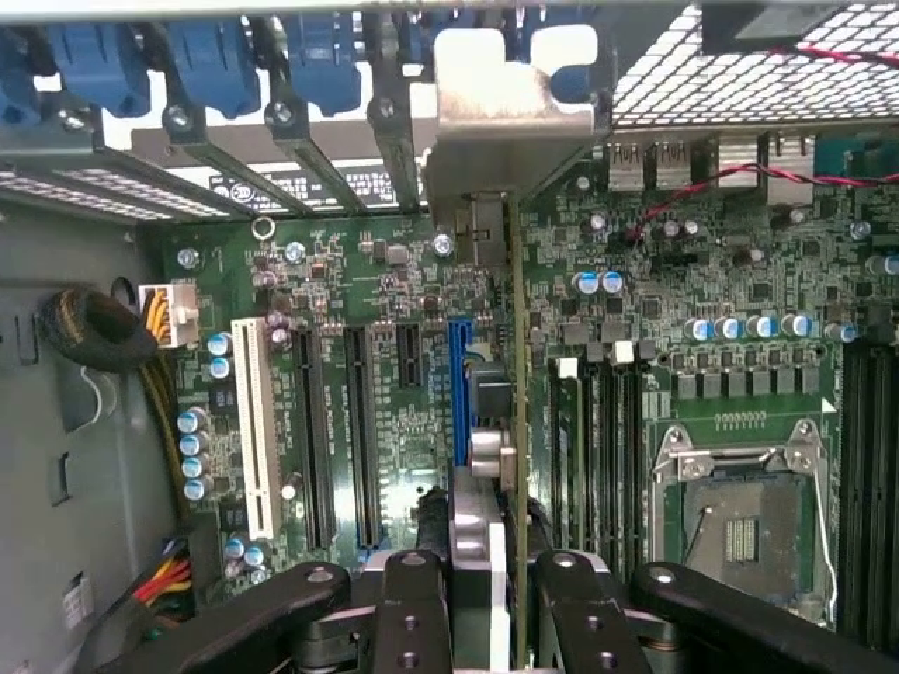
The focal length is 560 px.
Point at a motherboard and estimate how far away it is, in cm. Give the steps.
Pixel: (684, 343)
Edge pixels: (177, 363), (845, 396)
Span in the image = sqrt((845 - 177)**2 + (396 - 363)**2) = 669 px
Physical span ~ 27.6 cm
Distance from the camera = focal length * physical span / span in the image = 560 * 27.6 / 669 = 23.1 cm
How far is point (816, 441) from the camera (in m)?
0.231
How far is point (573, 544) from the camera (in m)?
0.228
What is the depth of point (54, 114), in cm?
10.4
